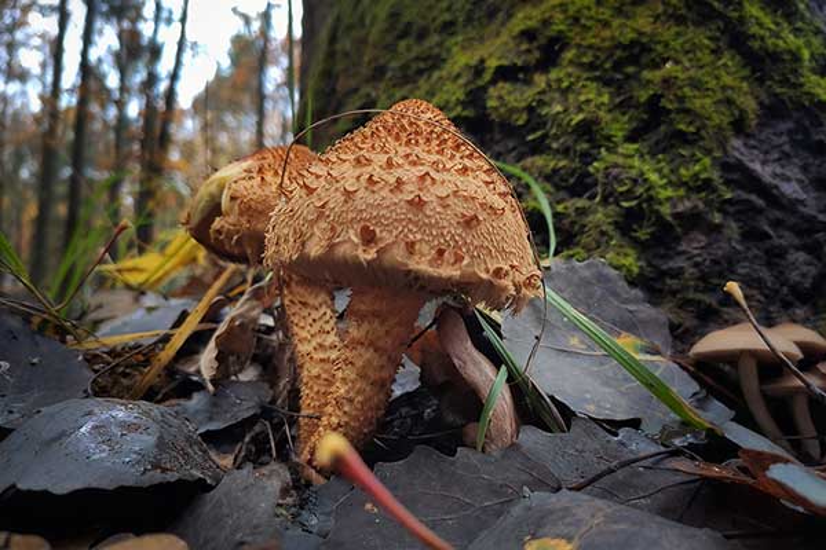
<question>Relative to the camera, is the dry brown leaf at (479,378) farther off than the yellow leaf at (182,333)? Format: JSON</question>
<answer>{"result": false}</answer>
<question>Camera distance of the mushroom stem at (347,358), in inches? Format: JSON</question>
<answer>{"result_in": 8.8}</answer>
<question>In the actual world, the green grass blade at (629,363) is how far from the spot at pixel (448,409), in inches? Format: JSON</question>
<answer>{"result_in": 2.0}</answer>
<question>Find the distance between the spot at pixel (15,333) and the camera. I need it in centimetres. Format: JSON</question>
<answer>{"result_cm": 23.9}</answer>
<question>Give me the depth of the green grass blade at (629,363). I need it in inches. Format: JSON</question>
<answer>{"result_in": 8.5}</answer>
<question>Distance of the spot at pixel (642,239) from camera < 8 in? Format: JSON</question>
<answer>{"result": false}</answer>
